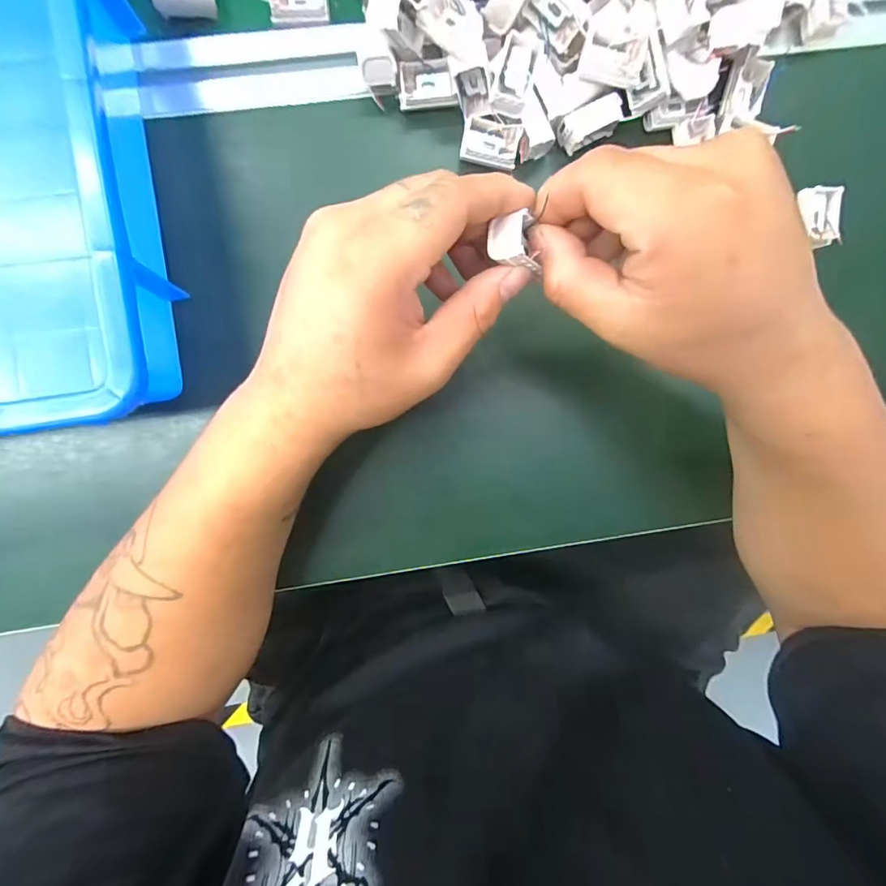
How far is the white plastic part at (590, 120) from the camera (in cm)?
27.7
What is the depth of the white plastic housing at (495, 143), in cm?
27.6
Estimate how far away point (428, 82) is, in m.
0.27
